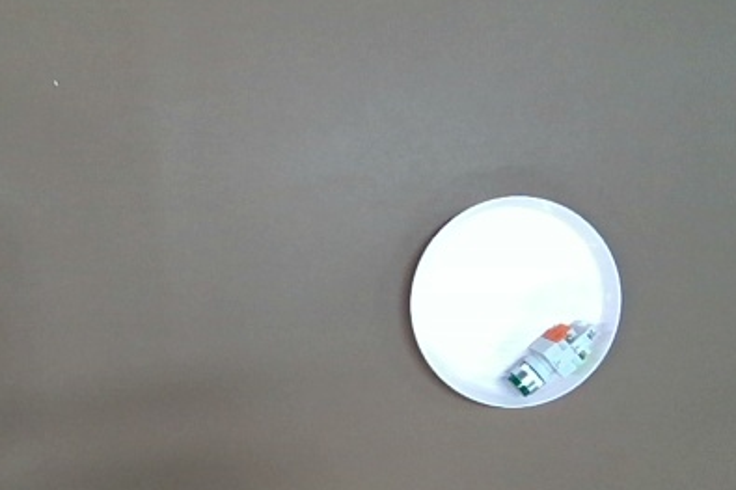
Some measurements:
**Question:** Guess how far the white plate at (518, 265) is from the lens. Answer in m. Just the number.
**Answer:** 0.635

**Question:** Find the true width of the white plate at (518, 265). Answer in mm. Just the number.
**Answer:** 184

